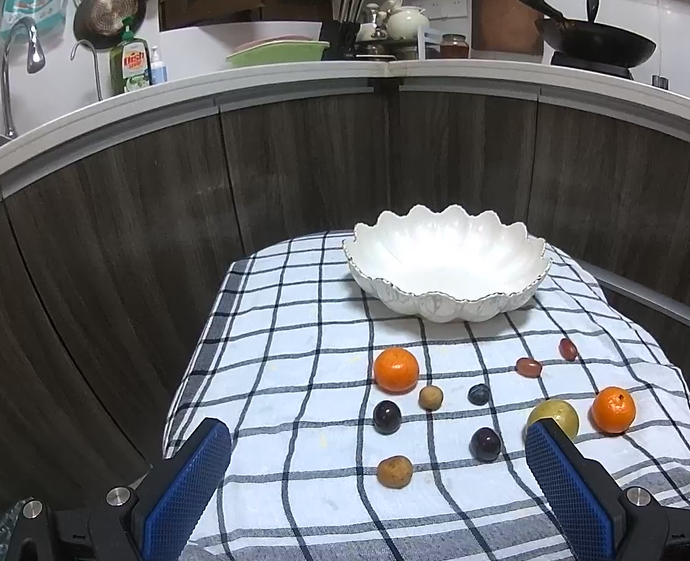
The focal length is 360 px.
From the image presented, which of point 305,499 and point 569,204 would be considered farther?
point 569,204

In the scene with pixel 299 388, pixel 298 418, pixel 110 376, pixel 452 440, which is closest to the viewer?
pixel 452 440

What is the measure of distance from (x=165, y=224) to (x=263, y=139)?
0.791 feet

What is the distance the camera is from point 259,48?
842 millimetres

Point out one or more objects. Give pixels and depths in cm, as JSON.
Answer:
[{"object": "white bowl", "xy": [447, 278], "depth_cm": 51.3}, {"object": "checked cloth", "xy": [289, 331], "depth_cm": 44.3}]

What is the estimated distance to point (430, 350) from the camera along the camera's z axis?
0.391m

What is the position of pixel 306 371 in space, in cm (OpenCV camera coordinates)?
(-4.3, 9.8, 37.8)

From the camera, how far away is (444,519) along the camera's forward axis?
21.6cm

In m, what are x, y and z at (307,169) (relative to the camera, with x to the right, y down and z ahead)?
(-0.083, -0.238, 0.744)

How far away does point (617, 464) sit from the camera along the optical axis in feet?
0.706

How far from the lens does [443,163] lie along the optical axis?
79.2 centimetres

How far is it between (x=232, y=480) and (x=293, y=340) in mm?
194

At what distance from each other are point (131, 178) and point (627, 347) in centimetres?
74.3

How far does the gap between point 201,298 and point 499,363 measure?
0.541 metres

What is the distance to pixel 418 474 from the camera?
256 millimetres

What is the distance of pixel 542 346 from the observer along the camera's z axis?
14.53 inches

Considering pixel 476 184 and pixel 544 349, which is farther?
pixel 476 184

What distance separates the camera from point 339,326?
0.443 m
